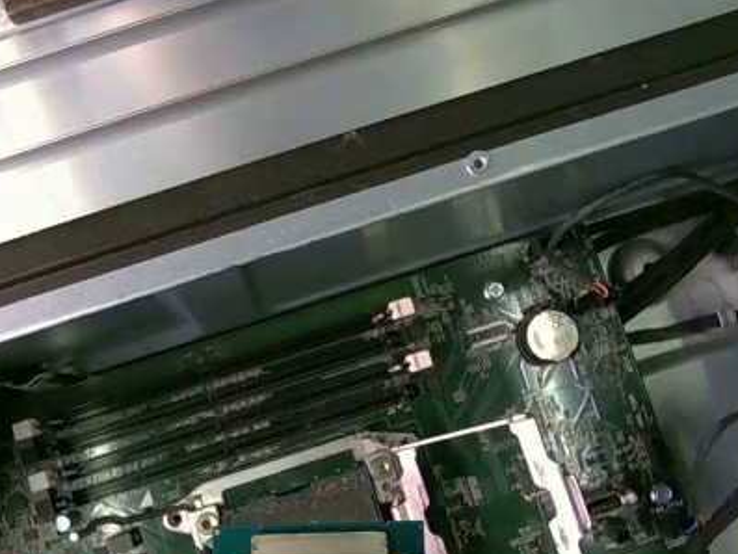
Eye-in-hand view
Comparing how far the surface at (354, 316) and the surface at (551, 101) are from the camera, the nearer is the surface at (551, 101).
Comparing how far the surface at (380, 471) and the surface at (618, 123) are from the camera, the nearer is the surface at (618, 123).
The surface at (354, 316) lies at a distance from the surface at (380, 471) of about 2.4 inches.
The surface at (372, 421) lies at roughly 11.2 inches from the camera.
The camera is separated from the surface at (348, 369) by 11.2 inches.
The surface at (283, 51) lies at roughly 12.7 inches from the camera.
